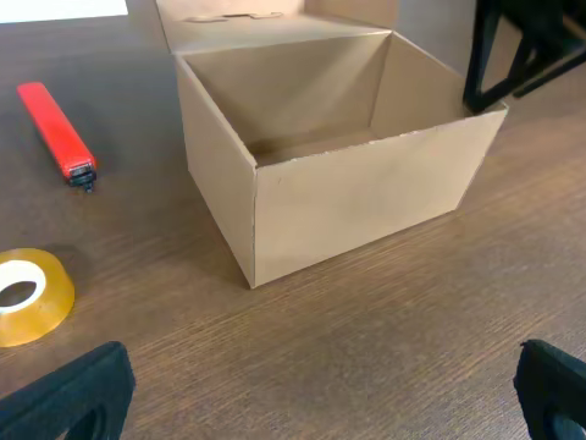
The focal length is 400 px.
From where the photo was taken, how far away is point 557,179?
1.247 feet

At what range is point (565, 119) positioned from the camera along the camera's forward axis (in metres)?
0.47

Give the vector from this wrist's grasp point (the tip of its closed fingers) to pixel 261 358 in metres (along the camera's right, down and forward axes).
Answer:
(-0.026, 0.047, 0.139)

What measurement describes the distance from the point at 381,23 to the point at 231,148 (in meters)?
0.22

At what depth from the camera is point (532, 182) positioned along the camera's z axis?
372 millimetres

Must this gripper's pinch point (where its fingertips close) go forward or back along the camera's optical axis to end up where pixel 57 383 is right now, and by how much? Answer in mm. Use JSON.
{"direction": "back", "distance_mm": 19}

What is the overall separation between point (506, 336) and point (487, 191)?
153mm

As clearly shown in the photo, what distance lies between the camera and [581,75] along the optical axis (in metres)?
0.57

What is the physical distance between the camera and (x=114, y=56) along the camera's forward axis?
46.9 cm

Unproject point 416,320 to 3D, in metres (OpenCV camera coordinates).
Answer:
(0.083, 0.067, 0.258)

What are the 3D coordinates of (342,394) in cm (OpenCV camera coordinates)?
(2.8, 9.9, 22.2)

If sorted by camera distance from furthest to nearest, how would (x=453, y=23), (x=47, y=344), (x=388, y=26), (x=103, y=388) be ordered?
(x=453, y=23) → (x=388, y=26) → (x=47, y=344) → (x=103, y=388)

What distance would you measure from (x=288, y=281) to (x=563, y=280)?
21.4 cm

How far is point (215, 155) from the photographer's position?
25.0 cm

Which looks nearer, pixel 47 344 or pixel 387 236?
pixel 47 344

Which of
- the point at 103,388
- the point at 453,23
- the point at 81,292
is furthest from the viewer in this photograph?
the point at 453,23

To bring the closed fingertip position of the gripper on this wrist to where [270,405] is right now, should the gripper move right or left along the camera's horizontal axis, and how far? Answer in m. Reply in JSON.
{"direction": "left", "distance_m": 0.020}

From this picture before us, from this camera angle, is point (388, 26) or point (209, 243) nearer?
point (209, 243)

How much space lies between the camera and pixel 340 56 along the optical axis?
331mm

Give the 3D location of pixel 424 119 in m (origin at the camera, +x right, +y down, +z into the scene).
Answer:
(0.113, -0.086, 0.331)

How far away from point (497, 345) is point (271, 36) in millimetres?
281

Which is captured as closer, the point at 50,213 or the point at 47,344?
the point at 47,344

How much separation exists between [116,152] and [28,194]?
0.07m

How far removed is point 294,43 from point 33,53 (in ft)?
1.07

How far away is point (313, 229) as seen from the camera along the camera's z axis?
0.25m

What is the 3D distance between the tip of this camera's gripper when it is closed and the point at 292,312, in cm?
16.4

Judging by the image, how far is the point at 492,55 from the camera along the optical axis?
0.58 m
